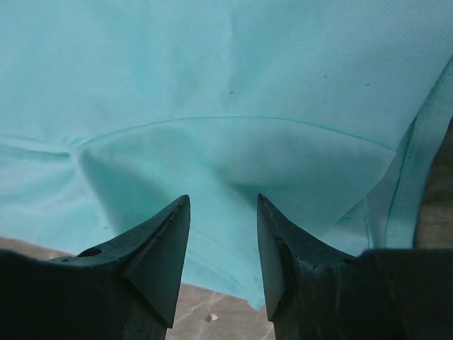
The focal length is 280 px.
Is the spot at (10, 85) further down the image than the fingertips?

No.

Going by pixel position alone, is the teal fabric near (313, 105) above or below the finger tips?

The teal fabric near (313, 105) appears above the finger tips in the camera image.

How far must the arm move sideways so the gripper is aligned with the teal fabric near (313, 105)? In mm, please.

About 45 millimeters right, I think.

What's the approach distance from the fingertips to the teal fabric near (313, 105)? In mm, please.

Around 29 millimeters forward.

